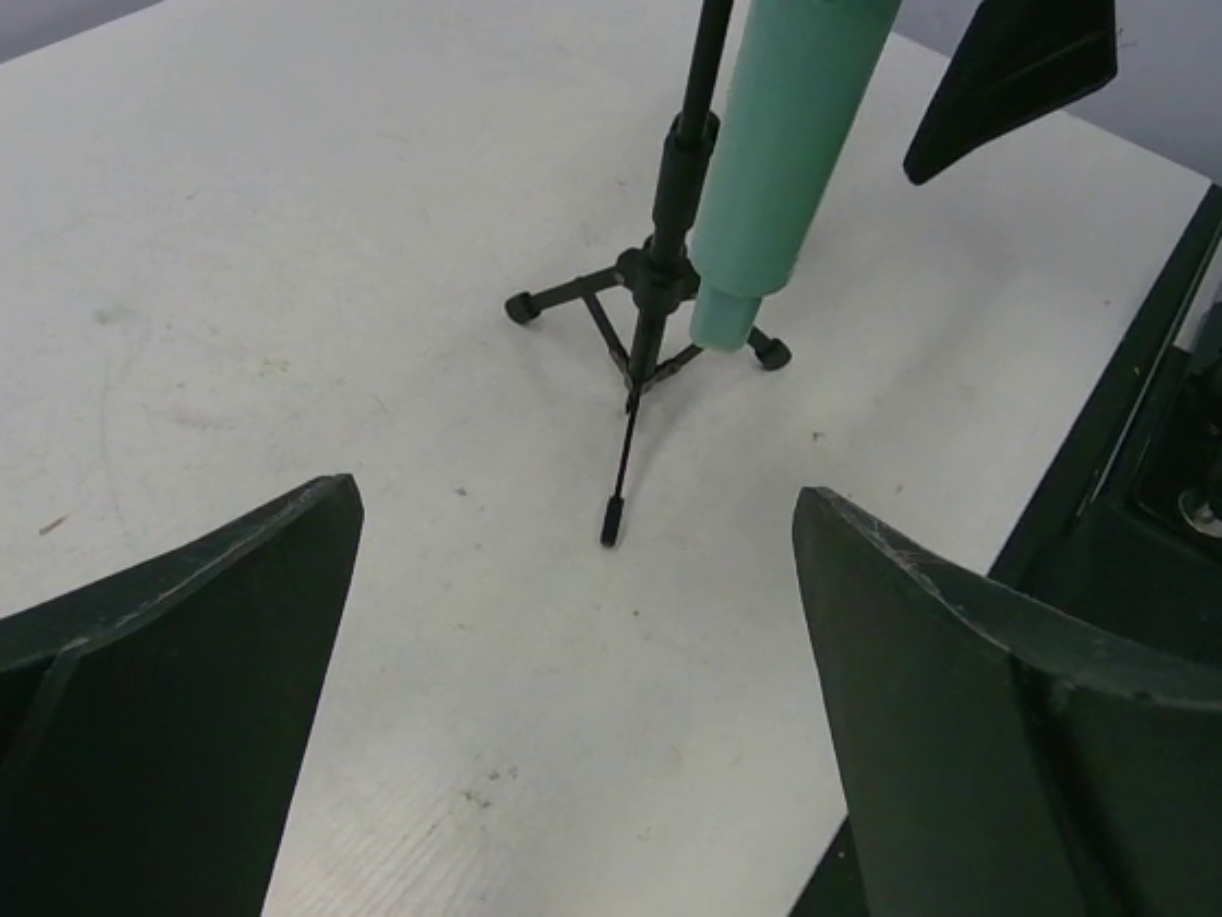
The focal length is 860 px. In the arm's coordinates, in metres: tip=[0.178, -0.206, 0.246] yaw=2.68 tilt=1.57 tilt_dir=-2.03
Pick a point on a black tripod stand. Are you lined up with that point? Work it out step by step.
Black tripod stand: pixel (655, 271)
Where the gripper would land, going straight down: (529, 825)
Gap right in the image ≈ 0.038 m
Gap up in the image ≈ 0.203 m
Image right, in the arm's axes = (cos(yaw), sin(yaw)) = (cos(2.68), sin(2.68)) = (-0.895, 0.445)
Image up, in the arm's axes = (-sin(yaw), cos(yaw)) = (-0.445, -0.895)
Move = gap right × image right + gap up × image up = 0.038 × (-0.895, 0.445) + 0.203 × (-0.445, -0.895) = (-0.124, -0.165) m
Target = tip + move = (0.178, -0.206) + (-0.124, -0.165) = (0.054, -0.371) m
Distance to move = √((-0.124)² + (-0.165)²) = 0.206 m
Lined up (within 0.02 m)? 0.206 ≥ 0.02, so no
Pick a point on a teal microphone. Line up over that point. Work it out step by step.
Teal microphone: pixel (825, 5)
Where the gripper would land, going straight down: (529, 825)
Gap right in the image ≈ 0.048 m
Gap up in the image ≈ 0.103 m
Image right, in the arm's axes = (cos(yaw), sin(yaw)) = (cos(2.68), sin(2.68)) = (-0.895, 0.445)
Image up, in the arm's axes = (-sin(yaw), cos(yaw)) = (-0.445, -0.895)
Move = gap right × image right + gap up × image up = 0.048 × (-0.895, 0.445) + 0.103 × (-0.445, -0.895) = (-0.089, -0.071) m
Target = tip + move = (0.178, -0.206) + (-0.089, -0.071) = (0.089, -0.277) m
Distance to move = √((-0.089)² + (-0.071)²) = 0.114 m
Lined up to begin with (within 0.02 m)? 0.114 ≥ 0.02, so no
